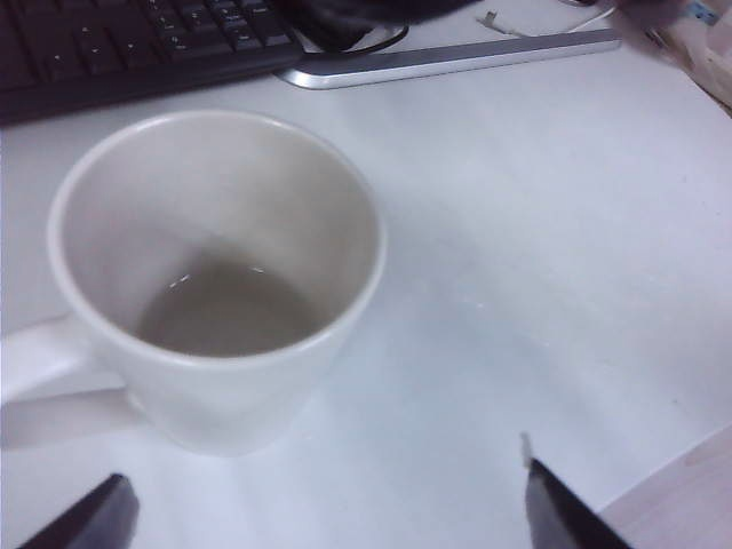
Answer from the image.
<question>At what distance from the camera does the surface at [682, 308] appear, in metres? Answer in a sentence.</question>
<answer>That's 0.326 meters.</answer>
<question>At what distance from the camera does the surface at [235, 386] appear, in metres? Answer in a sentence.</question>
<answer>That's 0.128 meters.</answer>
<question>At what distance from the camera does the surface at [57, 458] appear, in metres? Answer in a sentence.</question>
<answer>That's 0.206 meters.</answer>
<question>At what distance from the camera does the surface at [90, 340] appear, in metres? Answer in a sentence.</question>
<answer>That's 0.128 meters.</answer>
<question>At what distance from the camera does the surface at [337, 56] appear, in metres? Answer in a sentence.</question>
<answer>That's 0.358 meters.</answer>
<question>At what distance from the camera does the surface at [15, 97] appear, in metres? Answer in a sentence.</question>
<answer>That's 0.262 meters.</answer>
